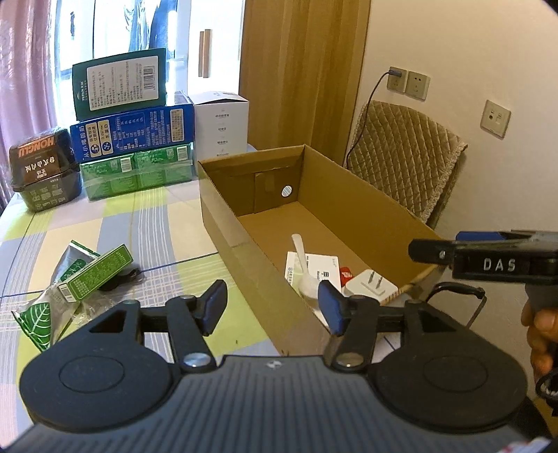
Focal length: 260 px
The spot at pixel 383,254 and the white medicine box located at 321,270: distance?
About 4.8 in
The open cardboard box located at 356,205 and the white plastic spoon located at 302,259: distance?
About 5.5 in
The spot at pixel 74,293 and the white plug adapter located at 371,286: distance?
About 14.8 in
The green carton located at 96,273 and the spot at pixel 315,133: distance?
About 34.3 in
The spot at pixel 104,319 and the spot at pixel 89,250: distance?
About 14.8 in
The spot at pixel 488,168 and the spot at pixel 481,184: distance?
About 2.2 in
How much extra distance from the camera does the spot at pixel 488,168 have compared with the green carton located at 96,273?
About 10.6 in
